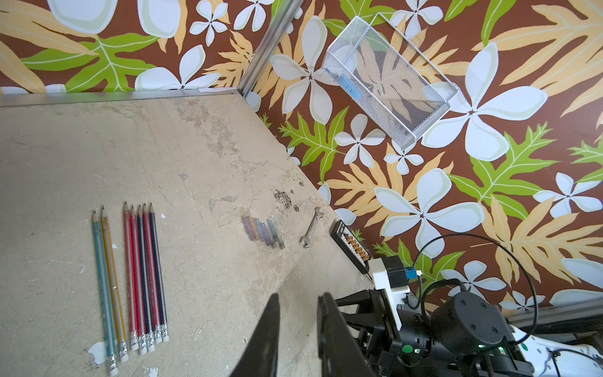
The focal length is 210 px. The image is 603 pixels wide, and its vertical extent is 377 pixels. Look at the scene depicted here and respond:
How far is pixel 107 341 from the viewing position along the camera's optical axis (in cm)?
23.6

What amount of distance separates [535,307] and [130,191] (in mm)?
655

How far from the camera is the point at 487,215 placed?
54.2 cm

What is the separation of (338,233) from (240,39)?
0.559m

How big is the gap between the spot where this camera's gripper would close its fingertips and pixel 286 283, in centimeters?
35.7

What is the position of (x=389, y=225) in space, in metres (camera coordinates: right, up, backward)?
(0.288, -0.116, -0.680)

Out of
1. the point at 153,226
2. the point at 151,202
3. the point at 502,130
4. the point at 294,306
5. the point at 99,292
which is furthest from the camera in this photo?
the point at 502,130

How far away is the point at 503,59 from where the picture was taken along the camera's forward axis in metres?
0.437

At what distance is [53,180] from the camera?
279 mm

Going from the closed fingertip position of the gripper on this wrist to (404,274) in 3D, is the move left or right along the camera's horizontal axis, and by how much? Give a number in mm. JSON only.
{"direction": "right", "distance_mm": 142}

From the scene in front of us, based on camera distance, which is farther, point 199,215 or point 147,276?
point 199,215

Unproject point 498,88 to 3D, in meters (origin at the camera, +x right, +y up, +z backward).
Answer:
(0.429, 0.198, -0.455)

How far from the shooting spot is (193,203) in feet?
1.270

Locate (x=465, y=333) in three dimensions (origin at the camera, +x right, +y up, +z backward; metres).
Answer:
(0.202, -0.169, -0.258)

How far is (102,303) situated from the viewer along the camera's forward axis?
9.80 inches

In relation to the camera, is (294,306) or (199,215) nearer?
(199,215)

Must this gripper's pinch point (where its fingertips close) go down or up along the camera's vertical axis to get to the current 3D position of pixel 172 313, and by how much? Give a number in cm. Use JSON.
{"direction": "down", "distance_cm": 11.1}

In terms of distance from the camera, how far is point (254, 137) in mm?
609

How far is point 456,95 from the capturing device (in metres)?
0.491

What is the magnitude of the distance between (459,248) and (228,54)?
0.823 metres

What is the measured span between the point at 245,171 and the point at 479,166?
572mm

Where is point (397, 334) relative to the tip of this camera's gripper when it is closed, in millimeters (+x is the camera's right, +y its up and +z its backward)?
(134, -141, -195)

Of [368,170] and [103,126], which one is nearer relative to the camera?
[103,126]

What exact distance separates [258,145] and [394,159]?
1.285 feet

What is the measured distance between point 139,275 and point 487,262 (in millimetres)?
795

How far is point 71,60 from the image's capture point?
1.106ft

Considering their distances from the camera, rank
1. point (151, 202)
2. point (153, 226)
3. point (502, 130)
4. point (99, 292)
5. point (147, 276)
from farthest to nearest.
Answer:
point (502, 130) → point (151, 202) → point (153, 226) → point (147, 276) → point (99, 292)
